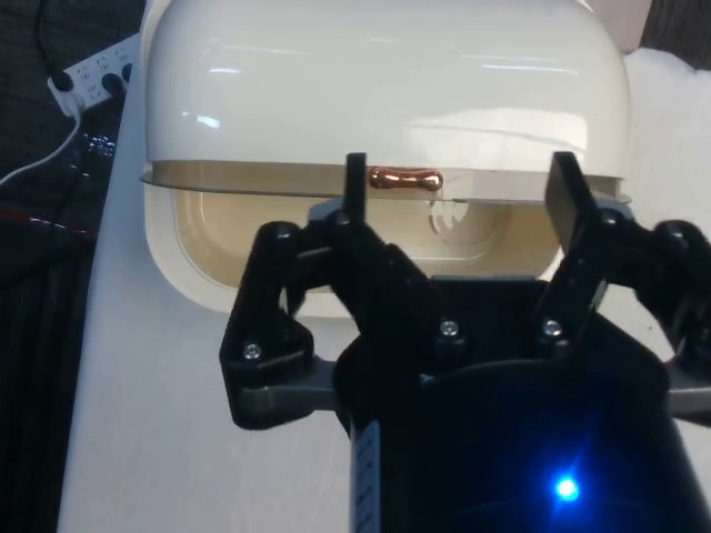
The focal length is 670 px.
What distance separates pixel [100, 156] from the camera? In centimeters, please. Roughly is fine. ~141 cm
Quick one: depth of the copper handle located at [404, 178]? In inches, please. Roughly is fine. ~15 in
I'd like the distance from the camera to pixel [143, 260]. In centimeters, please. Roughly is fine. ~67 cm
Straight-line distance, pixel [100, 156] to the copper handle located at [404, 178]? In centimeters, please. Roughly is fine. ~118 cm
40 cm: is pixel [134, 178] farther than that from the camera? yes
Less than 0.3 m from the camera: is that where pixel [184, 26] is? no
